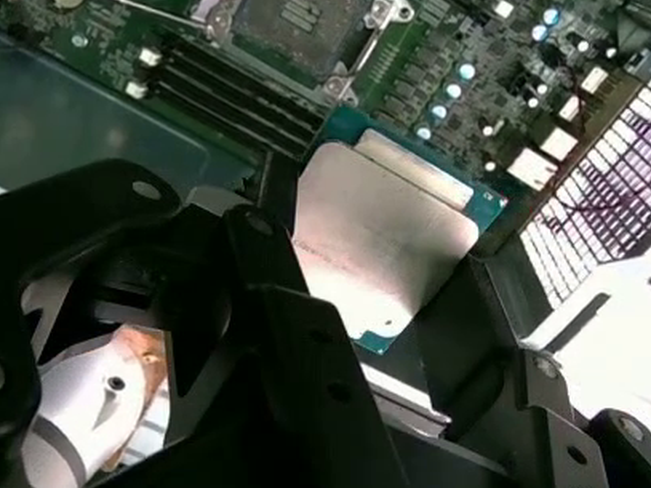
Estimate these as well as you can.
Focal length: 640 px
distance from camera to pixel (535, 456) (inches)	4
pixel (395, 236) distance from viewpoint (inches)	6
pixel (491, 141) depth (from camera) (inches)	15
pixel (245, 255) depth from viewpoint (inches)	4
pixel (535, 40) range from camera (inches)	14
